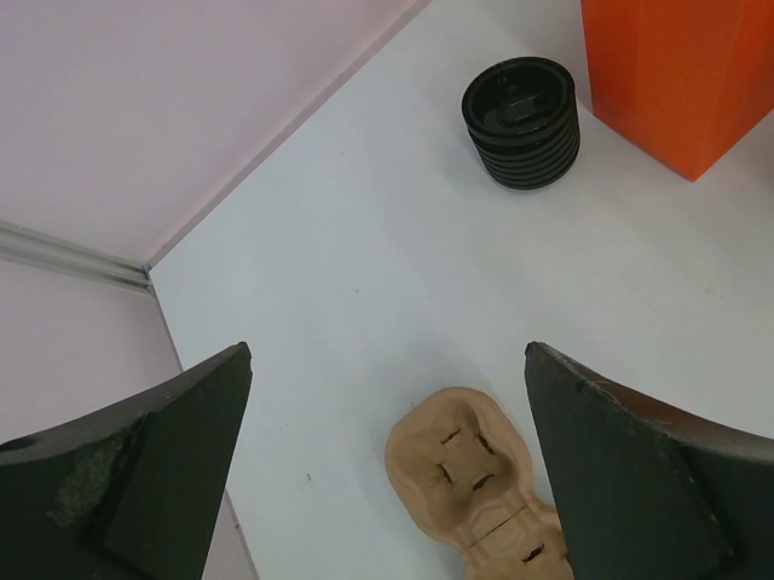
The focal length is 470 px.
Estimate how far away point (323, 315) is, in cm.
52.4
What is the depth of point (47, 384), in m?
0.48
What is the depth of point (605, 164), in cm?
42.9
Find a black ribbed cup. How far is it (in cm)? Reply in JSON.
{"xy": [520, 114], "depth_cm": 40.1}
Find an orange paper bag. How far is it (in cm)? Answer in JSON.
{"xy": [681, 69], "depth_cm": 29.9}
